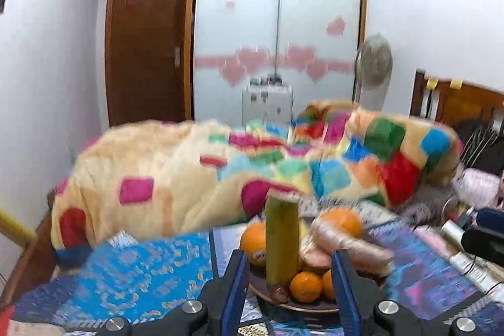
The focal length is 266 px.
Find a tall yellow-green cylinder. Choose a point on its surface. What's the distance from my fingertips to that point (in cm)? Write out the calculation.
Where the fingertips would meet: pixel (290, 258), depth ~ 13.1 cm
Tall yellow-green cylinder: pixel (281, 239), depth ~ 27.0 cm
Forward = object depth - fingertip depth = 27.0 - 13.1 = 13.9 cm
Right of the fingertips ~ -1.0 cm
Down from the fingertips ~ 1.6 cm
Distance = sqrt(forward**2 + right**2 + down**2) = sqrt(13.9**2 + (-1.0)**2 + 1.6**2) = 14.0 cm
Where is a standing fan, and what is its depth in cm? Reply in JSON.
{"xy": [373, 63], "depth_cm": 172.4}
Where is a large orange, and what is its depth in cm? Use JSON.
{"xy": [253, 242], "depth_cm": 31.0}
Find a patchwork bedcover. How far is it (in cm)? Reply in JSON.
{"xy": [139, 278], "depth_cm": 29.7}
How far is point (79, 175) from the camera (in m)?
0.56
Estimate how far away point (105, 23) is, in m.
1.76
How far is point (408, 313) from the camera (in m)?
0.07
